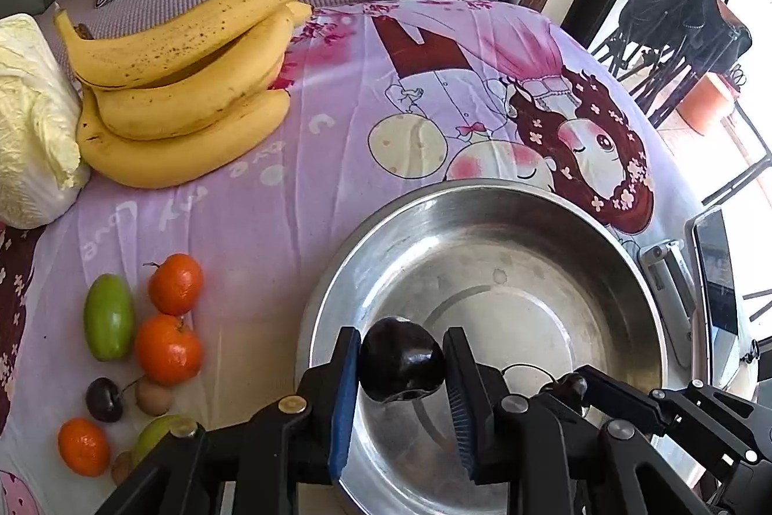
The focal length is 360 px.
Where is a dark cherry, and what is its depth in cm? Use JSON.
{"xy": [401, 362], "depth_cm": 10.5}
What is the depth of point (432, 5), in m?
0.366
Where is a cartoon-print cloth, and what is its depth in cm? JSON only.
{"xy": [407, 94], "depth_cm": 28.5}
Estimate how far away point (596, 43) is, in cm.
90.1
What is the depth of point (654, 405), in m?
0.120
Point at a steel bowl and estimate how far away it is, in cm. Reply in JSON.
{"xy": [501, 259], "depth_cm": 23.2}
